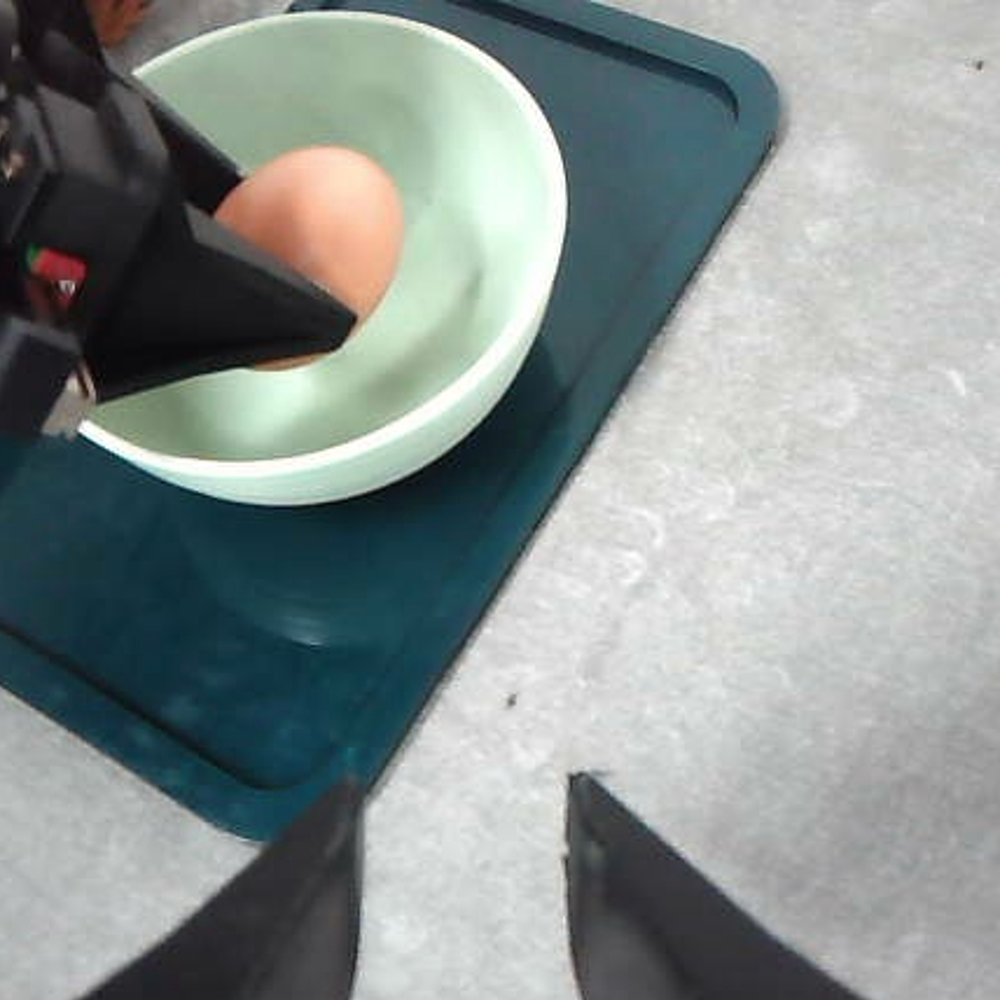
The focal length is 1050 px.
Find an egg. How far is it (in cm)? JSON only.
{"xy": [318, 209], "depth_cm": 23.6}
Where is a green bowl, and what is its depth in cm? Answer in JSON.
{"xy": [386, 87], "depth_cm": 27.7}
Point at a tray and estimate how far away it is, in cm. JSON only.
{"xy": [251, 655], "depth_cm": 26.9}
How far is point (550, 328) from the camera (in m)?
0.298
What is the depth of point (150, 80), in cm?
26.8
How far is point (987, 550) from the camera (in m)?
0.262
